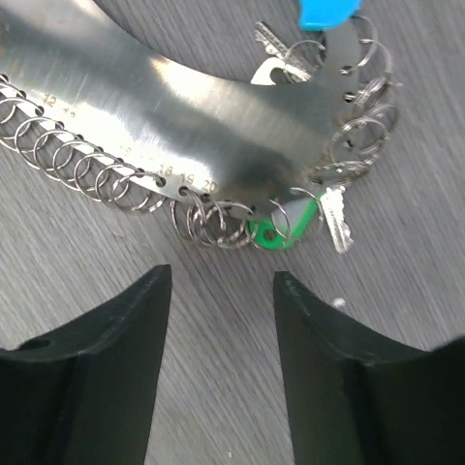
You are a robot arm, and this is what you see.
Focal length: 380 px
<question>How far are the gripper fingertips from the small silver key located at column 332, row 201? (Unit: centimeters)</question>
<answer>5.9cm.</answer>
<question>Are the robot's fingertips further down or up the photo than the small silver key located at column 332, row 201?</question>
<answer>Down.</answer>
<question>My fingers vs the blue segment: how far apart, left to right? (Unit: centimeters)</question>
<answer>Right: 3.7cm.</answer>
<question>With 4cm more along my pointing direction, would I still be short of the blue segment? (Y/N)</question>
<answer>Y.</answer>
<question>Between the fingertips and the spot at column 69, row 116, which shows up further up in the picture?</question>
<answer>The spot at column 69, row 116.</answer>
